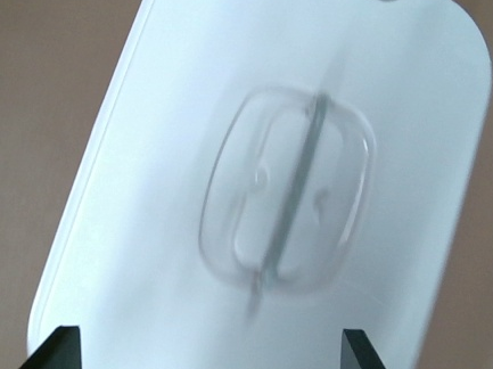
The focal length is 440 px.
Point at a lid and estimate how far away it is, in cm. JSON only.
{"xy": [214, 65], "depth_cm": 25.5}
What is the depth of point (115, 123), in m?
0.241
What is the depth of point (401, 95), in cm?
27.7
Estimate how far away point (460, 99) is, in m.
0.283
